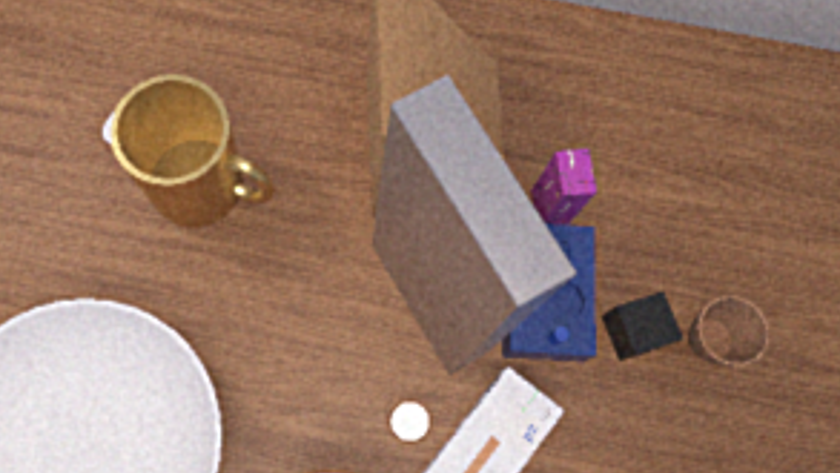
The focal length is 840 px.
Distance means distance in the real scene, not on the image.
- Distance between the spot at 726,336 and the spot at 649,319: 7 centimeters
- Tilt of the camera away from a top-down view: 17°
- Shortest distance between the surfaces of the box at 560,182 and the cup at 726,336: 11 centimeters
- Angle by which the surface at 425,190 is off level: 89°
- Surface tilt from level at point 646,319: 0°
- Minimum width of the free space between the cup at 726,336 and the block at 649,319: 1 centimeter
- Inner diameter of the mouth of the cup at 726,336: 4 centimeters
